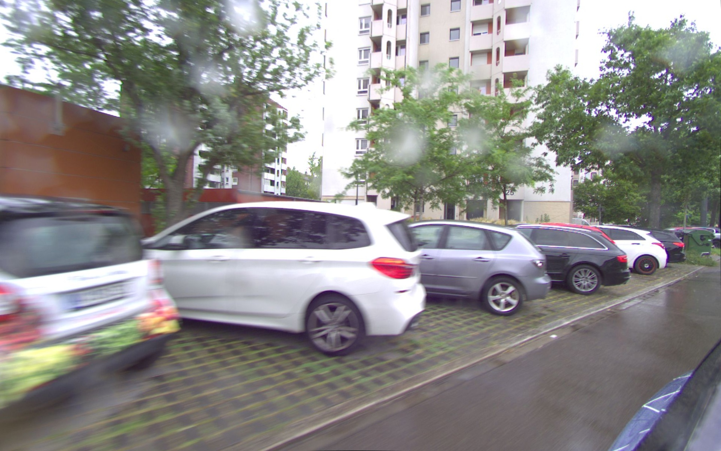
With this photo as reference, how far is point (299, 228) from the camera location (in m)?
4.22

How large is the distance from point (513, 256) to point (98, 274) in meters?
5.46

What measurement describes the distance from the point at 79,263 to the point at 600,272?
9117mm

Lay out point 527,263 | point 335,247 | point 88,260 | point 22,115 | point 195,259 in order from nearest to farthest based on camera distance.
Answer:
1. point 88,260
2. point 335,247
3. point 195,259
4. point 527,263
5. point 22,115

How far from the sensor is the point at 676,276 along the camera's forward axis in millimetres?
11395

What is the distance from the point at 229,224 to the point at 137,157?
7496mm

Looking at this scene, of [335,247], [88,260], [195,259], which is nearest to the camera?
[88,260]

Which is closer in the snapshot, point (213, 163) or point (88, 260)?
point (88, 260)

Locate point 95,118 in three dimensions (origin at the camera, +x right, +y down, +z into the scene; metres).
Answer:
(-6.72, -2.54, 9.61)

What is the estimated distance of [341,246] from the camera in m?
4.14

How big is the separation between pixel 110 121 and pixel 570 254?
38.9 feet

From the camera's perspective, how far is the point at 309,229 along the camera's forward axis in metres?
4.31

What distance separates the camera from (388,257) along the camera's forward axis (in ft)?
13.0

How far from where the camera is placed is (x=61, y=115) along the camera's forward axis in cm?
880

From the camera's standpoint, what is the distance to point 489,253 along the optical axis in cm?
608

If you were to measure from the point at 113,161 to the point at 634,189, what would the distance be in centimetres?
4150

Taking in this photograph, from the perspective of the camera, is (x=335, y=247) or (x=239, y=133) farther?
(x=239, y=133)

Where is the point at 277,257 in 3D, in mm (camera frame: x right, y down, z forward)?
(-874, 392, 4174)

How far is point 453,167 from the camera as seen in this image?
1548cm

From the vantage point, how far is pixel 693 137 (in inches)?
603

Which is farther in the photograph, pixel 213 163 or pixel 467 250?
pixel 213 163

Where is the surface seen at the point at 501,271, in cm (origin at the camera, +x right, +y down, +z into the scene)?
(234, 77, 597)

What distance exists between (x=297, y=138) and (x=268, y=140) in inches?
32.3
